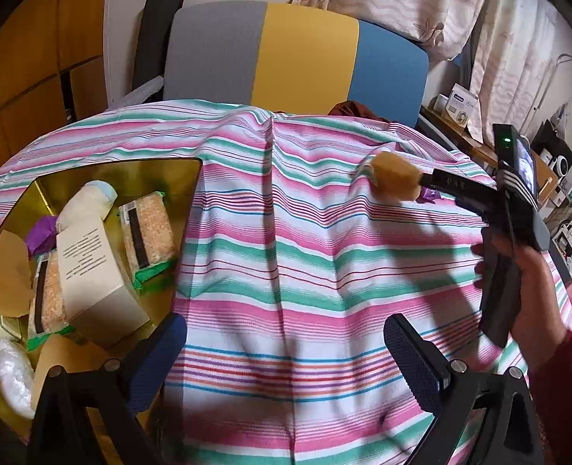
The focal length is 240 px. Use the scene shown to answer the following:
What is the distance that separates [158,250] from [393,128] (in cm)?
50.2

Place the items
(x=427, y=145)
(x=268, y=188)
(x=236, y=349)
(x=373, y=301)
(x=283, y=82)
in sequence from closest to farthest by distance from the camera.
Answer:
(x=236, y=349) < (x=373, y=301) < (x=268, y=188) < (x=427, y=145) < (x=283, y=82)

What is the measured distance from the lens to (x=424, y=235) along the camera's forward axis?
285 mm

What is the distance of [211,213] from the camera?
23.7 centimetres

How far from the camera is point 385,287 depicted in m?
0.211

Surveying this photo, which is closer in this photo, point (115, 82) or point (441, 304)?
point (441, 304)

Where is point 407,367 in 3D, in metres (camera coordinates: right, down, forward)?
(0.051, 0.055, 0.076)

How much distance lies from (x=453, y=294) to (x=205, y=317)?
26.7 cm

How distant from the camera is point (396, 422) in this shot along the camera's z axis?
12.6 centimetres

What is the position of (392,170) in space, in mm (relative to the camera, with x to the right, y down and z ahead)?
(143, -85, 288)

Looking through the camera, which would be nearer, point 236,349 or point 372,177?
point 236,349

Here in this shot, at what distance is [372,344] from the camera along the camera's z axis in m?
0.173

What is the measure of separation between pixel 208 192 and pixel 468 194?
275mm

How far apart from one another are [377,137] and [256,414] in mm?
469

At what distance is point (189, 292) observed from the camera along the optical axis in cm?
17.2

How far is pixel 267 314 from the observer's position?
0.167m

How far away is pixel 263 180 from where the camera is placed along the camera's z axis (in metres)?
0.286

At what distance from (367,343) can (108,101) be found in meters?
1.581

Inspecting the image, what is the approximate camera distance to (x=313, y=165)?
35.2 centimetres

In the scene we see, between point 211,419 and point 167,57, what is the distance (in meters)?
1.076

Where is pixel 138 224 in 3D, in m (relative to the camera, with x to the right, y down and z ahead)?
(-0.139, -0.009, 0.192)

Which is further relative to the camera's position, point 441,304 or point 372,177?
point 372,177

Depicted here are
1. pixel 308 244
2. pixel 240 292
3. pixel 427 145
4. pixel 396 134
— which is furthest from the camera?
pixel 427 145
